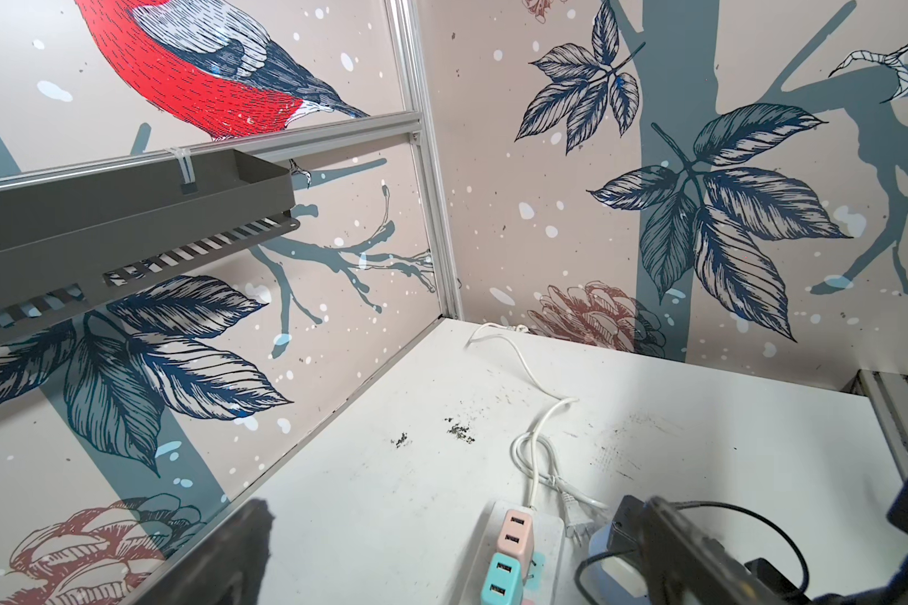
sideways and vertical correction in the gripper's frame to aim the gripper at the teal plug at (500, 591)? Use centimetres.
Right 4.3 centimetres / down 25.6 centimetres

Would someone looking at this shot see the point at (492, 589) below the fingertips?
Yes

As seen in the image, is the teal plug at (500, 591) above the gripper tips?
No

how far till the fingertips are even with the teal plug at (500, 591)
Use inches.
Around 4.5 inches

